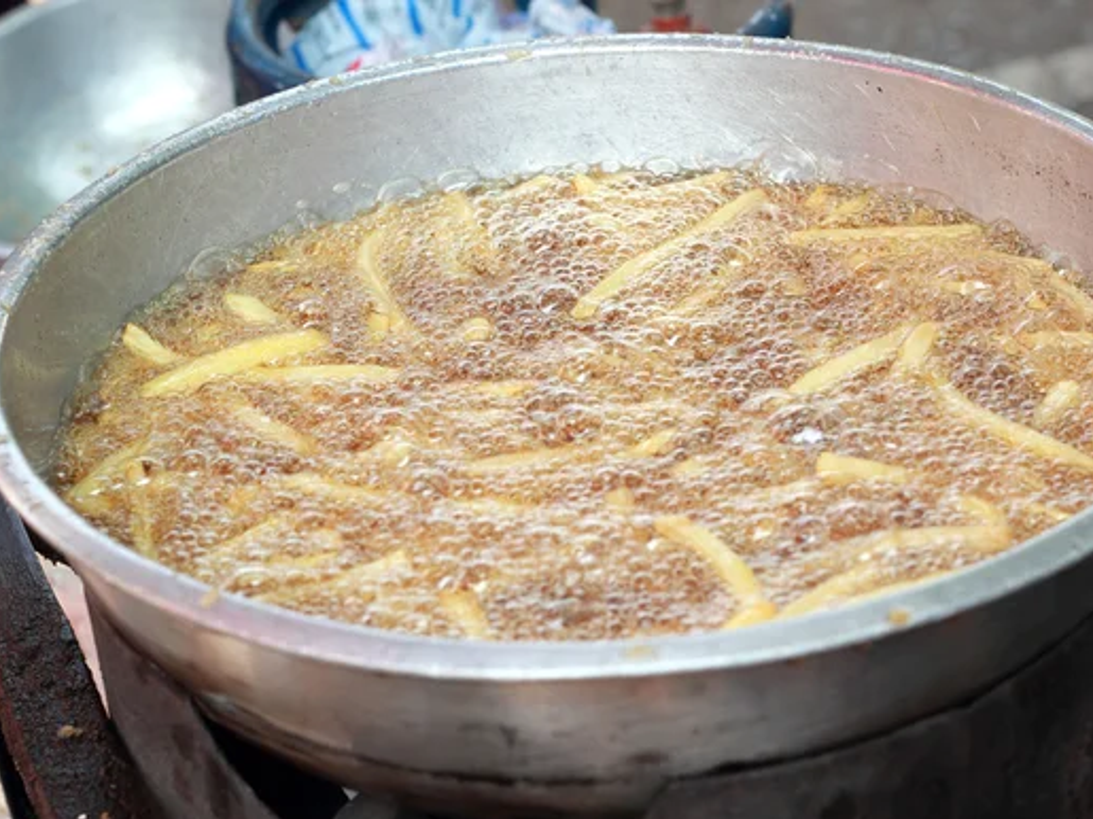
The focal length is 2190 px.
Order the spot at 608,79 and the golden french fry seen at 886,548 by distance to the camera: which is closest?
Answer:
The golden french fry seen at 886,548 is closest.
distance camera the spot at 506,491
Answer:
72.8 centimeters or so.
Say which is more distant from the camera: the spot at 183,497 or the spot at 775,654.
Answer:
Looks like the spot at 183,497.
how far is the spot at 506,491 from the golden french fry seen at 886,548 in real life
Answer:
About 13.1 centimeters.
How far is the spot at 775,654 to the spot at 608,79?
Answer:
39.0 centimeters or so.
